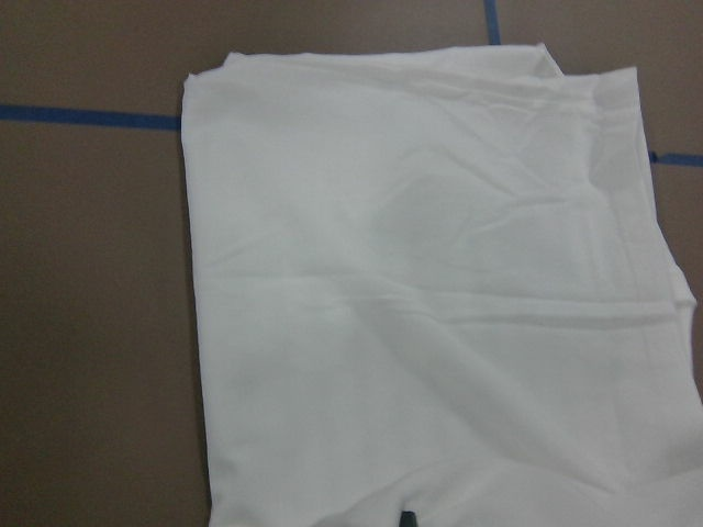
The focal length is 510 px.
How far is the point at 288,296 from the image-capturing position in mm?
312

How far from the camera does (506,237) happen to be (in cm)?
36.0

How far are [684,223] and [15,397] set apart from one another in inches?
18.80

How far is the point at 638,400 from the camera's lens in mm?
358

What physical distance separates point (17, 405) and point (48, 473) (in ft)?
0.131

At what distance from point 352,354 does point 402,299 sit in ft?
0.155

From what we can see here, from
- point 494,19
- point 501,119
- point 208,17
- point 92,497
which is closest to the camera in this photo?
point 92,497

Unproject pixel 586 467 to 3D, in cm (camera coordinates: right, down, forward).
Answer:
(15.4, 13.2, 33.5)

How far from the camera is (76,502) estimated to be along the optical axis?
0.877 ft

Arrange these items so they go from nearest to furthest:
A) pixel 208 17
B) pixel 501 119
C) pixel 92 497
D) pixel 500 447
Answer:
1. pixel 92 497
2. pixel 500 447
3. pixel 208 17
4. pixel 501 119

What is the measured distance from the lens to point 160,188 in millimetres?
314

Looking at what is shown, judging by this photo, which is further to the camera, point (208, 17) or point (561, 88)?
point (561, 88)

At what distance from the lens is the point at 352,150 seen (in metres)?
0.347

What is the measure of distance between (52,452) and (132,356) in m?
0.062

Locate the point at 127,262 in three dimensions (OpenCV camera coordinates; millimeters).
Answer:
(-132, -2, 302)

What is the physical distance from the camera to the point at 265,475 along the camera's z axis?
0.288m

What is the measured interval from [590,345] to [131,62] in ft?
1.187

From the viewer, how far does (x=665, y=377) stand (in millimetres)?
366

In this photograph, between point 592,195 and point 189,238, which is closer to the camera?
point 189,238

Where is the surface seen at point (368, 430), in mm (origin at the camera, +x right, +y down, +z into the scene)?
(10, 99, 307)

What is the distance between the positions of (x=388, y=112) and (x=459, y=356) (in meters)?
0.174

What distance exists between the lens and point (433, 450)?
314mm
